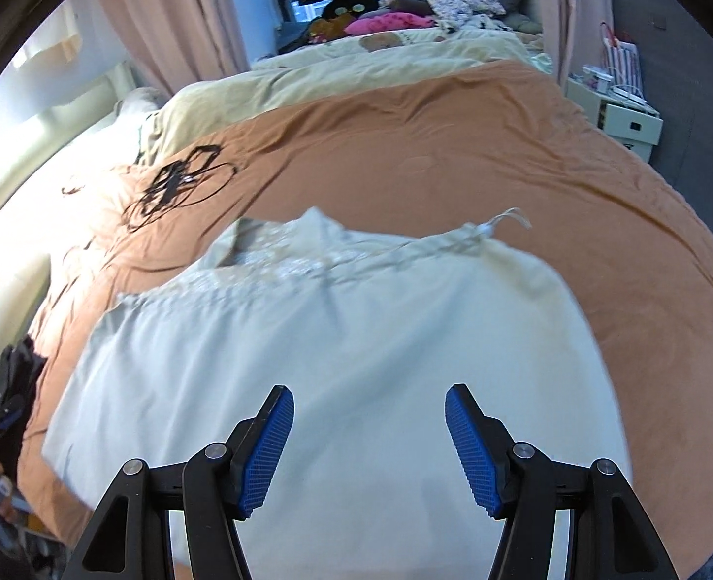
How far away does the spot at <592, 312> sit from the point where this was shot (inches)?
Maybe 9.6 in.
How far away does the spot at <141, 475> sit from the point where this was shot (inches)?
Maybe 2.2 in.
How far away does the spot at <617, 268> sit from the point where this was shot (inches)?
Maybe 10.4 in.
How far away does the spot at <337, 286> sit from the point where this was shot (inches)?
Maybe 12.8 in.
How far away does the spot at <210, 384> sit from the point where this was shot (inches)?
Maybe 10.8 in.
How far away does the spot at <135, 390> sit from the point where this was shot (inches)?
Maybe 11.3 in.
